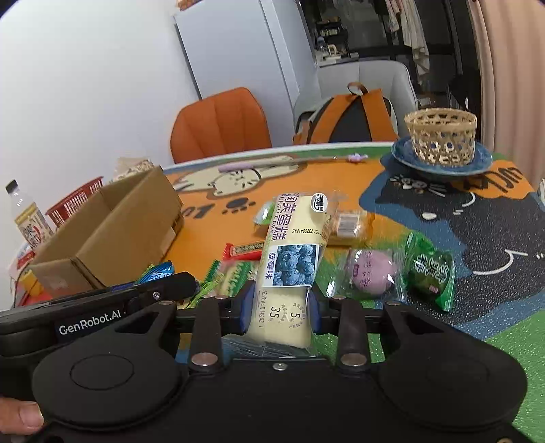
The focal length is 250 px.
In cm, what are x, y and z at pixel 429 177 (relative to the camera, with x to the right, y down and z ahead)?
(20.9, -6.6, 30.8)

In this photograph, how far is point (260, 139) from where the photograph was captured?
3.505ft

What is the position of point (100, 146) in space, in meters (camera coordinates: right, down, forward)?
(-0.699, -0.306, 0.776)

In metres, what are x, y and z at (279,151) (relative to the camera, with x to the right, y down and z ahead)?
(-0.002, -0.164, 0.552)

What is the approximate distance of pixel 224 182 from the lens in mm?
481

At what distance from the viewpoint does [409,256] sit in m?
0.18

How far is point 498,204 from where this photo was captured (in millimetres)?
229

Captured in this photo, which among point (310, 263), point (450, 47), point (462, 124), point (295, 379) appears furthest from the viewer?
point (450, 47)

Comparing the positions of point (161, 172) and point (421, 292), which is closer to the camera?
point (421, 292)

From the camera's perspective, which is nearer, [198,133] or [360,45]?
[198,133]

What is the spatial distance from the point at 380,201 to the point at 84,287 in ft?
1.16

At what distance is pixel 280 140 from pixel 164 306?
1193 mm

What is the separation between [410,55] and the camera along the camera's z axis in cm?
215.8

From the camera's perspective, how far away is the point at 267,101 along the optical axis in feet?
3.58

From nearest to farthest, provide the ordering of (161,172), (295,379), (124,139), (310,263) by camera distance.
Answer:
(295,379) → (310,263) → (161,172) → (124,139)

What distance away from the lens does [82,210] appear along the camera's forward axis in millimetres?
316

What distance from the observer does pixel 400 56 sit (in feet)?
7.42

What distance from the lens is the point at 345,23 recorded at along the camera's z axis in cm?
228.3

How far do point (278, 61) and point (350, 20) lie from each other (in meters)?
2.33

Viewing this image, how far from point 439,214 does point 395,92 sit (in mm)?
587

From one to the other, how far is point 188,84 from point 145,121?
0.35 metres

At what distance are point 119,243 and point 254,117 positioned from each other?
0.93 m

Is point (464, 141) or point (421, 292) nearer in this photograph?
point (421, 292)
